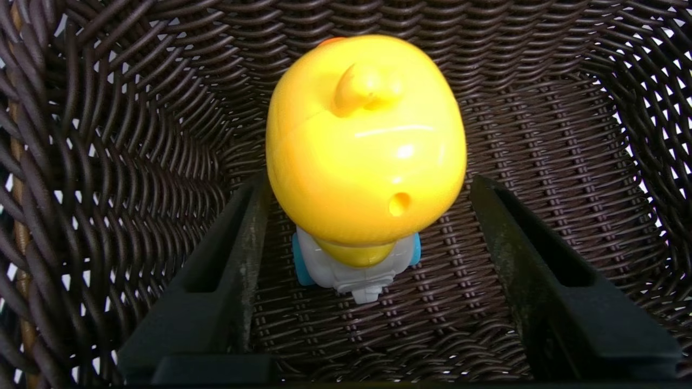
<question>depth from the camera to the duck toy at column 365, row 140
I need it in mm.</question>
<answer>Its depth is about 70 millimeters.</answer>
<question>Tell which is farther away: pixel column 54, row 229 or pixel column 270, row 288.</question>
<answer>Pixel column 270, row 288 lies farther out.</answer>
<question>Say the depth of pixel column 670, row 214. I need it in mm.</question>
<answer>189 millimeters.</answer>
